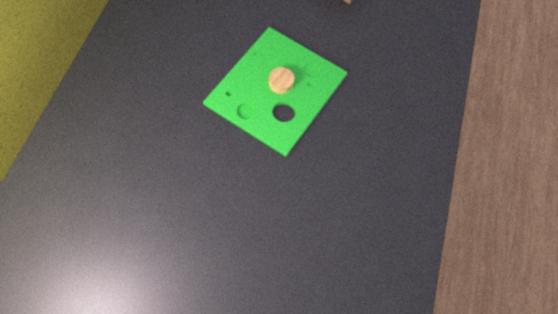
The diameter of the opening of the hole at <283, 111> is 4.3cm.
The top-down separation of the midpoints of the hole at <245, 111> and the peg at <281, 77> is 8.8cm.
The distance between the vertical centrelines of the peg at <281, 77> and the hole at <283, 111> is 6.1cm.
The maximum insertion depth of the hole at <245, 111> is 0.8cm.
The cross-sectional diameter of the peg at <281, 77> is 4.6cm.
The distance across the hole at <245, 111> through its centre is 3.4cm.
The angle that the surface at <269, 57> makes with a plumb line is 90°.
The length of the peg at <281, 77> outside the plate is 1.8cm.
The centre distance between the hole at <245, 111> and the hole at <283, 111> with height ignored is 6.9cm.
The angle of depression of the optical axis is 65°.
